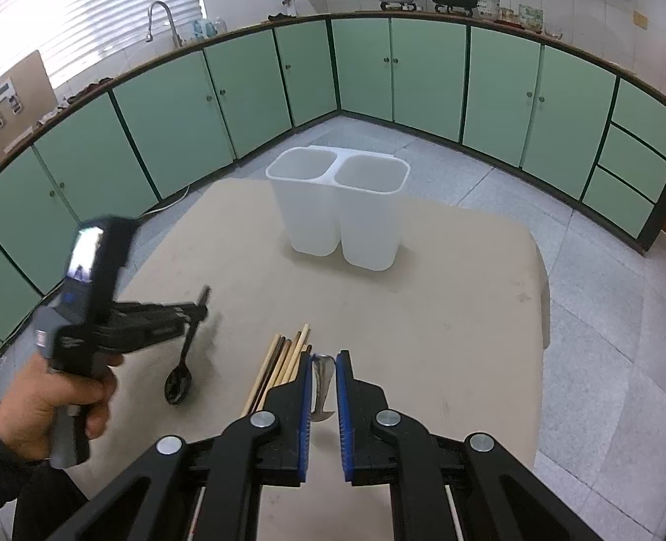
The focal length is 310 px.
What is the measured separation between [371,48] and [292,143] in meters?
0.791

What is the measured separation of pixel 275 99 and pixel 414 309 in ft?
5.575

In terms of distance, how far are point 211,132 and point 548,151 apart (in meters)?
1.712

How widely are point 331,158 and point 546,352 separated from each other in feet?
2.889

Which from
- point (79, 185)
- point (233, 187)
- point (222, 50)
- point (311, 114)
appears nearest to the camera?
point (233, 187)

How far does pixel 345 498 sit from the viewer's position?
208 millimetres

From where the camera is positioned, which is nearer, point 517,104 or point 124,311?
point 124,311

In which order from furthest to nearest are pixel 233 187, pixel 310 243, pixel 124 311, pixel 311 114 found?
pixel 311 114, pixel 233 187, pixel 310 243, pixel 124 311

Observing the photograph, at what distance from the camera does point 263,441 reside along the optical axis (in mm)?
70

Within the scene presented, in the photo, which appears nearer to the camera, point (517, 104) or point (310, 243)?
point (310, 243)

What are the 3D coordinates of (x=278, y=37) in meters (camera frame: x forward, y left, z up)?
(1.344, 0.299, 1.342)

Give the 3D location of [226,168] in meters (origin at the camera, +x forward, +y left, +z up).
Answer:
(1.639, 0.622, 0.603)

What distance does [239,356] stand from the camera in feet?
1.020

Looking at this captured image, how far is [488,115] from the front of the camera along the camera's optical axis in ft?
4.128

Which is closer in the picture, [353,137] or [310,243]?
[310,243]

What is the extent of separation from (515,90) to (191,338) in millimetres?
1568

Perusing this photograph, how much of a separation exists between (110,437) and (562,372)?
3.547ft

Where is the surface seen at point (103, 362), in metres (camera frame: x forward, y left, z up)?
(0.188, 0.188, -0.074)

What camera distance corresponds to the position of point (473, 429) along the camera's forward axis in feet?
0.770

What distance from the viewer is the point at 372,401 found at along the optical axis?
0.298 feet

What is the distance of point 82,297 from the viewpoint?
157 mm

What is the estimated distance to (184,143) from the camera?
133.3 cm

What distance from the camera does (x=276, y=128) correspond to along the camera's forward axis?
169.8 centimetres
